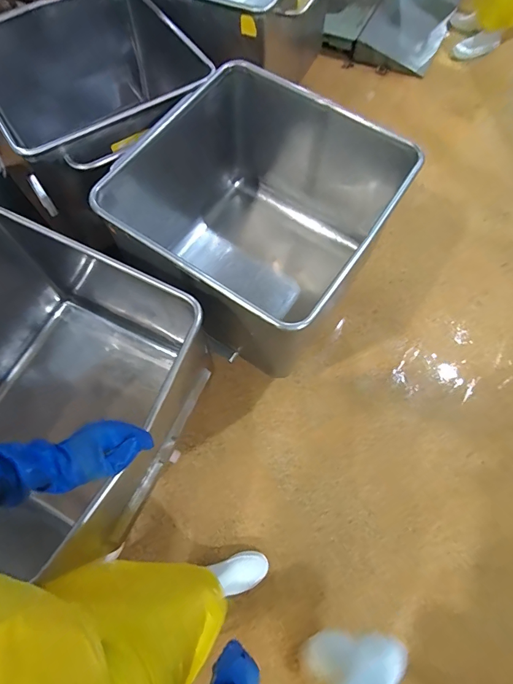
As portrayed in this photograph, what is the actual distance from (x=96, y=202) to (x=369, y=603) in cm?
137.5

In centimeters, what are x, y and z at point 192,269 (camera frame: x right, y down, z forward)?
(-15.0, -17.0, 90.3)

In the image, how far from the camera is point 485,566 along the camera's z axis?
1.208 meters

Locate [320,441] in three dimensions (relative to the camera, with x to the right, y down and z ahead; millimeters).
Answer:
(227, 358, 1391)

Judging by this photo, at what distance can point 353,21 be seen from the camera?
6.835 feet

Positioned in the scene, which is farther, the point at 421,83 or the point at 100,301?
the point at 421,83

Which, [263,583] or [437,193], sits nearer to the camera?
[263,583]

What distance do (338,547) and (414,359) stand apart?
720mm

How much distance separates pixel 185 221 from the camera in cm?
142.8

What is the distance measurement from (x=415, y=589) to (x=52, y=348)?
4.714 ft

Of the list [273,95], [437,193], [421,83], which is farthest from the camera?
[421,83]

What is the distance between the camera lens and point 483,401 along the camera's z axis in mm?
1407

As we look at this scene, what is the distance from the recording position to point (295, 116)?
1.229 m

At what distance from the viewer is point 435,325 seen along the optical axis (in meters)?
1.528

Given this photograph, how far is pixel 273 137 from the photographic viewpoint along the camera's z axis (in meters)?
1.329

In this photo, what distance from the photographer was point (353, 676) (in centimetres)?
92.5

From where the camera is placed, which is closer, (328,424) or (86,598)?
(86,598)

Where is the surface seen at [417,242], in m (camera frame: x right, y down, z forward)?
(0.686, -0.423, 1.663)

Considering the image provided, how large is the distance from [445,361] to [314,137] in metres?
0.924

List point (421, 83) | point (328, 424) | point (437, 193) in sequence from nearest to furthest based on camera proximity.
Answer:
1. point (328, 424)
2. point (437, 193)
3. point (421, 83)

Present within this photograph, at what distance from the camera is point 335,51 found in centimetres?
206.8

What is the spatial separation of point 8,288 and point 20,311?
0.103 meters

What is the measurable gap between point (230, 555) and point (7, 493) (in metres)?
0.915
